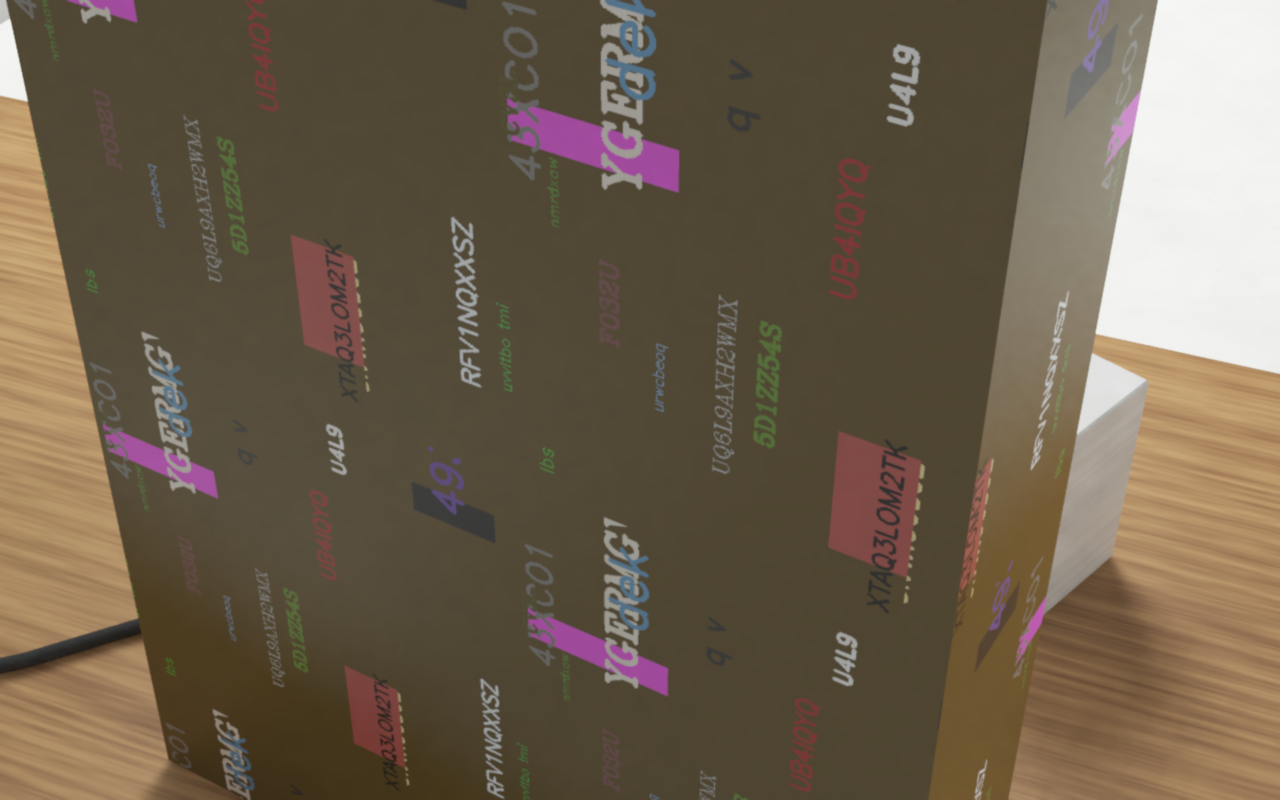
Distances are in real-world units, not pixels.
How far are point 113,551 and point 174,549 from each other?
0.136m

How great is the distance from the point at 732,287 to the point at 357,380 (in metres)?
0.099

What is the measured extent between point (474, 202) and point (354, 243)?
0.034 metres

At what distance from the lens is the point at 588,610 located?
380 millimetres

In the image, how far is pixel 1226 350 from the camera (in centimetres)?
66.4

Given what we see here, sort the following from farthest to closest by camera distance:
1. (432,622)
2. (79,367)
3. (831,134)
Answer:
1. (79,367)
2. (432,622)
3. (831,134)

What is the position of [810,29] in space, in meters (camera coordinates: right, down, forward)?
(0.025, -0.055, 0.280)

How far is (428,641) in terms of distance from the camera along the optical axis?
0.416 m

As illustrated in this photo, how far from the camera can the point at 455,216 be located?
1.116 feet

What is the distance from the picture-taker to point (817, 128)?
28.9 centimetres

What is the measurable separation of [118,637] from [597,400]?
0.253m

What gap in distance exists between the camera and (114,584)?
0.565 meters

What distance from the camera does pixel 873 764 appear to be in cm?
36.0

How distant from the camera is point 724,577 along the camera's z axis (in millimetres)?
354

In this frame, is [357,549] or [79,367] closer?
[357,549]

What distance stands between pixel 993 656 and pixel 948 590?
4.8cm

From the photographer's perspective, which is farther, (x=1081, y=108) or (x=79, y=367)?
(x=79, y=367)

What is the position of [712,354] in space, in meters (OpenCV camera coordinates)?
(0.012, -0.008, 0.325)

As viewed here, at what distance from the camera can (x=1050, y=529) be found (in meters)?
0.376

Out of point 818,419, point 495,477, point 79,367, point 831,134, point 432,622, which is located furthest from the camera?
point 79,367

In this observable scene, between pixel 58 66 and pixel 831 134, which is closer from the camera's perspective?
pixel 831 134

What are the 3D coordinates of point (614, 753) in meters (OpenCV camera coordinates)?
(-0.005, 0.075, 0.402)

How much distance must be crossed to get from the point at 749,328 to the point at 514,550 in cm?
8.9
